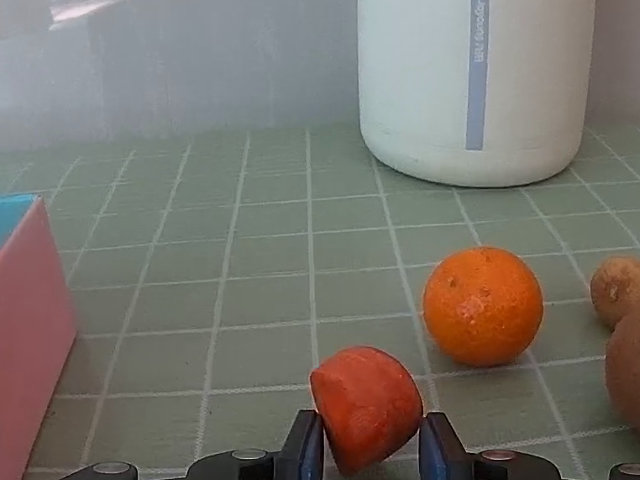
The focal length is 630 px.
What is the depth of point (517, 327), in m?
0.186
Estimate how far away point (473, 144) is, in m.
0.293
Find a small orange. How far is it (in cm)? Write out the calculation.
Location: (482, 297)
Opposite edges: (422, 306), (542, 306)
Apparent span = 542 - 422 = 120 px
True span ≈ 3.7 cm
Depth = focal length * true span / apparent span = 630 * 3.7 / 120 = 19.4 cm
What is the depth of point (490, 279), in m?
0.187
